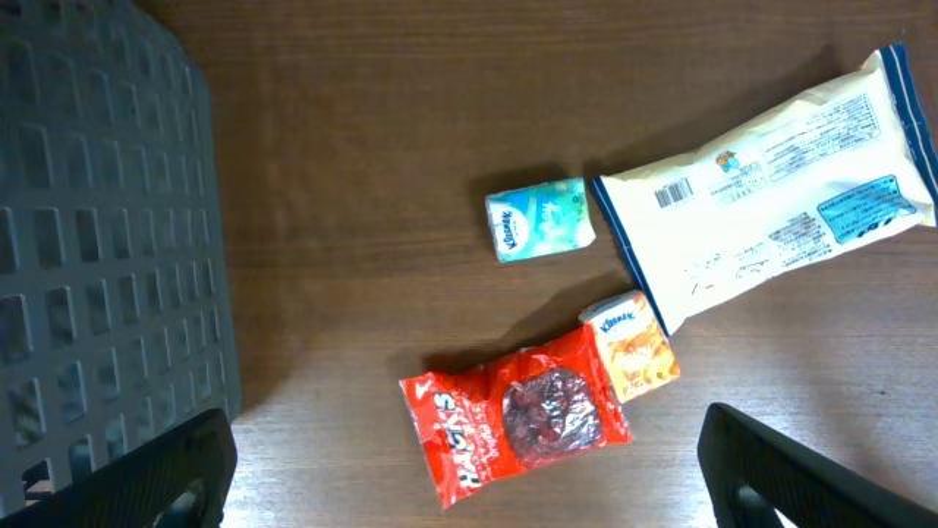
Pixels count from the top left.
1. The orange packet at (639, 361) — left of the gripper or not? Yes or no?
no
2. How far am I from the small barcode at (676, 191), measured at the fingertips? (Unit: cm) Leave out the unit.
31.2
3. Do you know how far the fingertips are from the teal packet at (538, 214)? (Unit: cm) Leave out the unit.
27.1
4. How much farther forward along the tool axis is the orange packet at (639, 361) than the fingertips? (Unit: cm) Leave out the unit.
22.7
